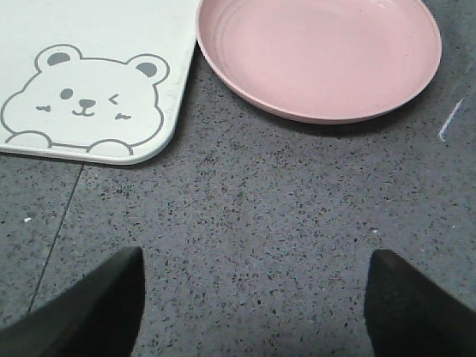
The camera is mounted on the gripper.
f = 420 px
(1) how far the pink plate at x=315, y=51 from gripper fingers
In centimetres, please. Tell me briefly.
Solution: Something like 28.1 centimetres.
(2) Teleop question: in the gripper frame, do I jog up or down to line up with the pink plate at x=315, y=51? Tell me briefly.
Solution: The gripper should go up.
